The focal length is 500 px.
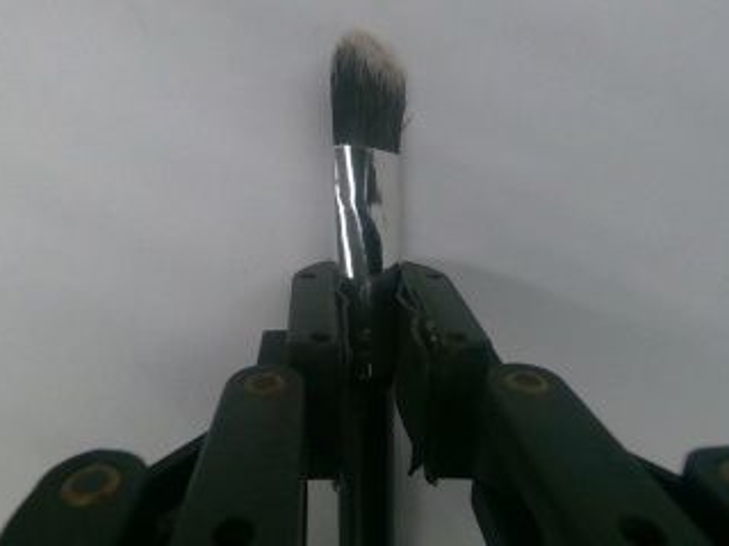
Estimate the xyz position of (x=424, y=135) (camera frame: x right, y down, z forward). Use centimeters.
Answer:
(1.3, -3.1, 11.2)

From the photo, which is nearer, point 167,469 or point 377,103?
point 167,469

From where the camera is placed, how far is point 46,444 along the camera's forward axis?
0.109 meters

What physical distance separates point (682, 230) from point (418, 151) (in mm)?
62

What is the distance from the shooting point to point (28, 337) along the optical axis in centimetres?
10.7

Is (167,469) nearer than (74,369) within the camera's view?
Yes

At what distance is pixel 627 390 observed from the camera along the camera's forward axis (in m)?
0.118

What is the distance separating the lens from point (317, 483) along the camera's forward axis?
9.4 cm

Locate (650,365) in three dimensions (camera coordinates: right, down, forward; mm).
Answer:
(65, 21, 118)

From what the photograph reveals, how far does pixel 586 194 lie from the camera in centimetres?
11.5

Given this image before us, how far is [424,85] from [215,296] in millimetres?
67

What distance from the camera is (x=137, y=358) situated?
0.110 m

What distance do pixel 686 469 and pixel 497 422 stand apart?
0.070ft

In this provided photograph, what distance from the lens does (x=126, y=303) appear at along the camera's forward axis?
0.357ft

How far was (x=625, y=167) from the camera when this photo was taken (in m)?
0.115

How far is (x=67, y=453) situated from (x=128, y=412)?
0.058ft

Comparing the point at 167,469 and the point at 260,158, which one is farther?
the point at 260,158

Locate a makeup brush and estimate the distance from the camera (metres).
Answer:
(367, 171), 0.090 metres
